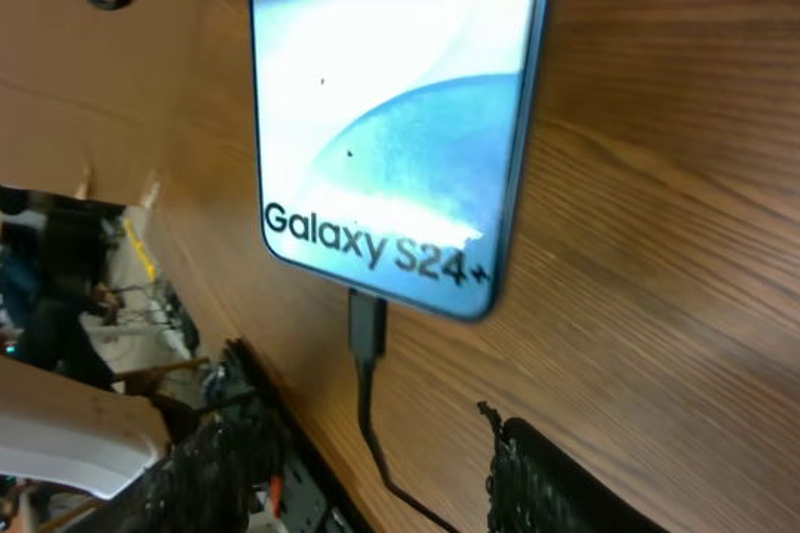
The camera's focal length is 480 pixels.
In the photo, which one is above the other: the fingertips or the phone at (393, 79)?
the phone at (393, 79)
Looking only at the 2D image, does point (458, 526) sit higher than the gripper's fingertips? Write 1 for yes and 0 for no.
0
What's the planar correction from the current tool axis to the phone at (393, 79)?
right 0.1 inches, then up 2.5 inches
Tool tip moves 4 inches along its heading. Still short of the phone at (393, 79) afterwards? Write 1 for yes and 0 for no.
0
